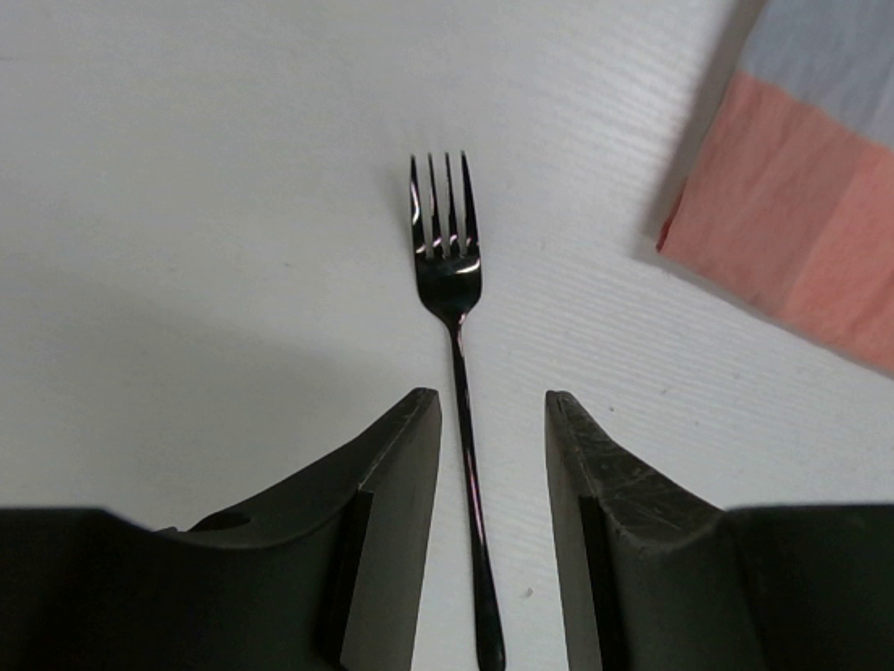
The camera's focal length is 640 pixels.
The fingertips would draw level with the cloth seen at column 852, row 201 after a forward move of 4.1 in.
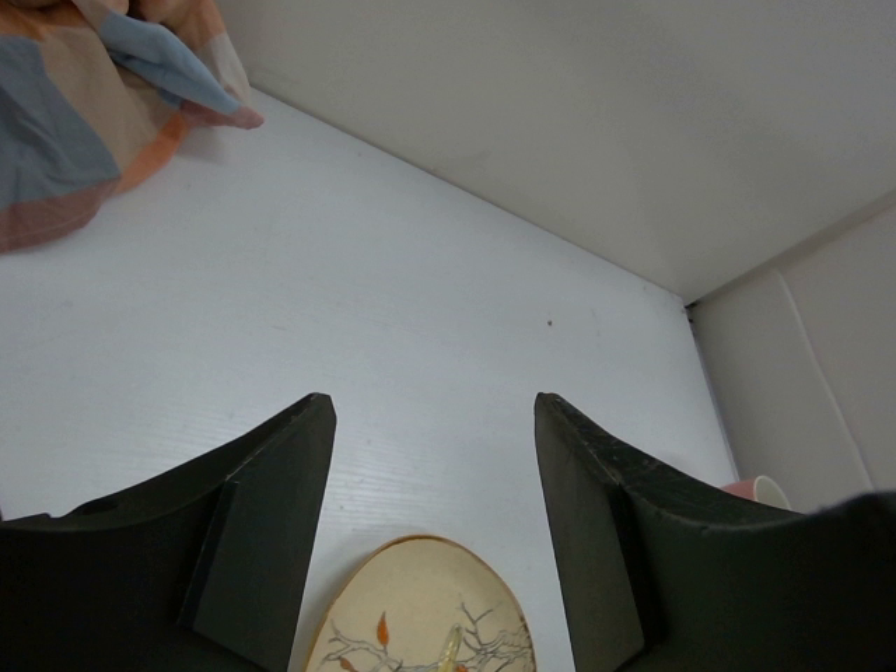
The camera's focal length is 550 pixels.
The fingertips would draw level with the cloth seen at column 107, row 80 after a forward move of 12.4 in.
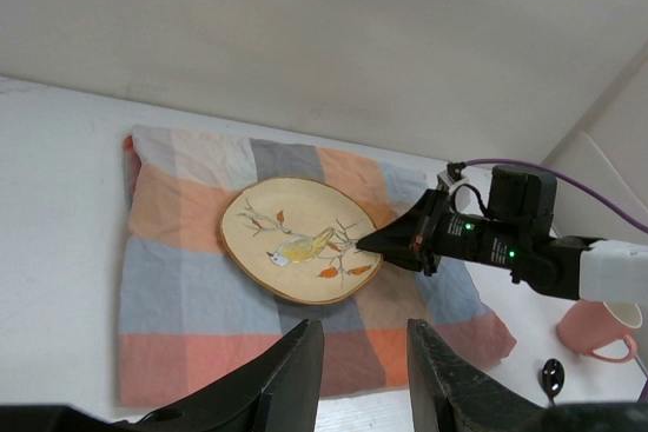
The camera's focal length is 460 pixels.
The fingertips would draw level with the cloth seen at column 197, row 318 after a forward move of 7.1 in.
